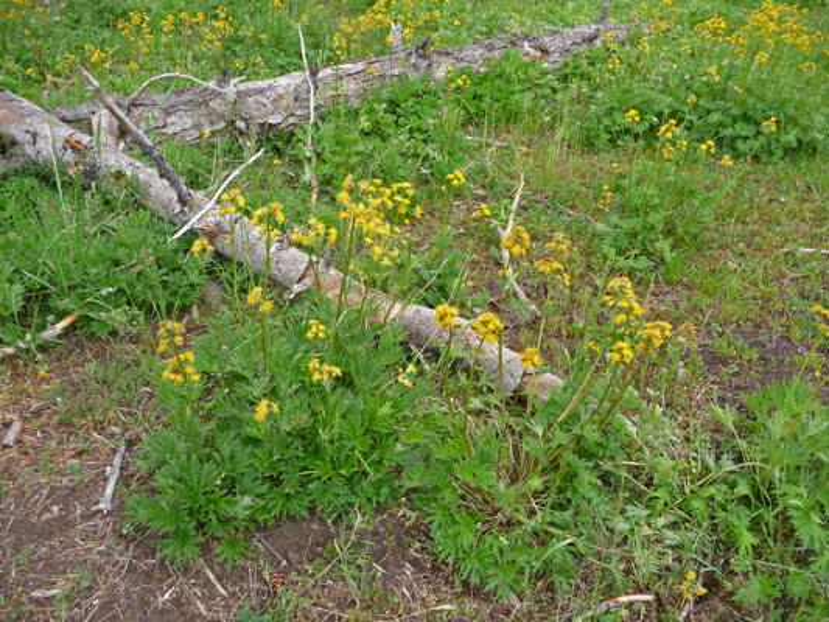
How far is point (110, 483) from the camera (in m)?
2.644
